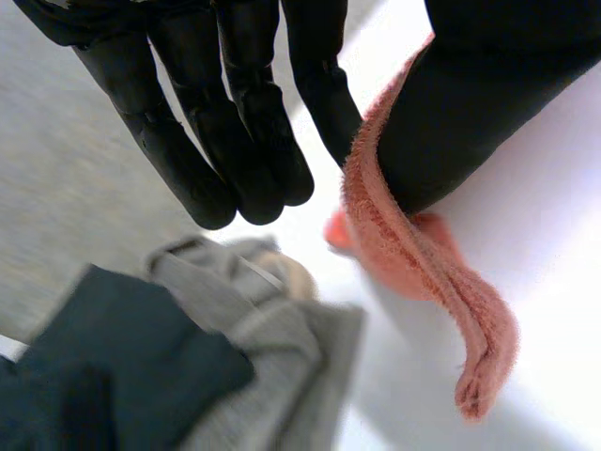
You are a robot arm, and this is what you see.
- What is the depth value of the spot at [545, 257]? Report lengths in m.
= 0.271
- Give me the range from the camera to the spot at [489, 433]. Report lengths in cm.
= 23.8
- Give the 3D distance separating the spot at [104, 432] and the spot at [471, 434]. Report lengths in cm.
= 24.4
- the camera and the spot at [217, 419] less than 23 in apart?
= Yes.
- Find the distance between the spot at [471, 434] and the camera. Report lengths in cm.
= 24.4
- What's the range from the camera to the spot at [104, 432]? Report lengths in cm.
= 24.1
